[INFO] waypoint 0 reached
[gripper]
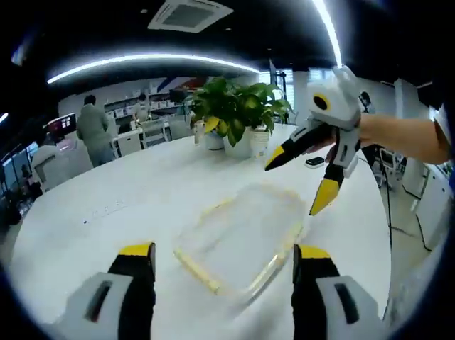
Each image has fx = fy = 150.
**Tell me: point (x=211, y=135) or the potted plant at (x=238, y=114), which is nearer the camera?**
Going with the potted plant at (x=238, y=114).

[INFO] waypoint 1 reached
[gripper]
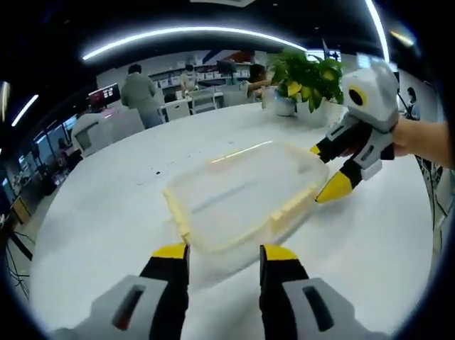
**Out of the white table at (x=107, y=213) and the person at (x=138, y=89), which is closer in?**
The white table is in front.

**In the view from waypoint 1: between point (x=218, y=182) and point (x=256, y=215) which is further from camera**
Point (x=218, y=182) is the farther one.

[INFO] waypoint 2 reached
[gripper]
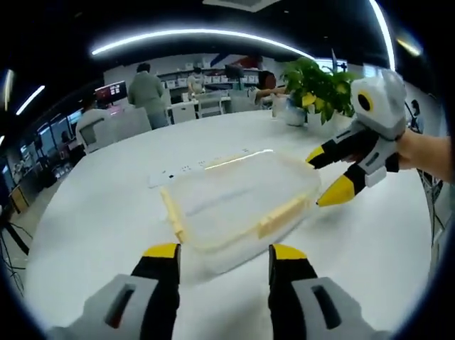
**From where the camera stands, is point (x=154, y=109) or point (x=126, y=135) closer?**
I'd say point (x=126, y=135).

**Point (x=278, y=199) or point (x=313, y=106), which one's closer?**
Point (x=278, y=199), it seems.

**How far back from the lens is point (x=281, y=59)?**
Close to 4.85 m.

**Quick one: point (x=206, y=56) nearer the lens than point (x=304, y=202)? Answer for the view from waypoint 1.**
nope

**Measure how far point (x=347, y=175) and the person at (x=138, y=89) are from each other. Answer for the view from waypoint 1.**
2.45 m

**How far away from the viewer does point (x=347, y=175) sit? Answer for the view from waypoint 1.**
Close to 0.13 m.

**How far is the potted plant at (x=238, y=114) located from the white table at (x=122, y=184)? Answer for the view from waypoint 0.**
Best guess: 0.47 m.

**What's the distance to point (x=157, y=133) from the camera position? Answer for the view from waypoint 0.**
It's roughly 2.69 m from the lens.

